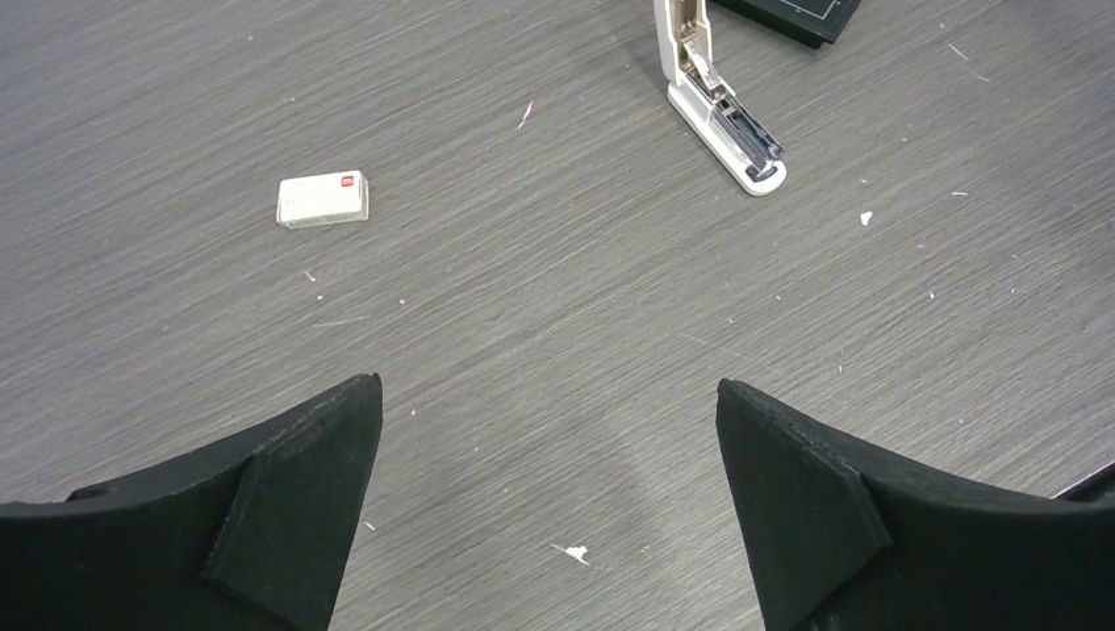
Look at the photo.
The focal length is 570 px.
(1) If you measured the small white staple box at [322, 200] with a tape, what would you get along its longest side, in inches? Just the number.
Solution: 2.4
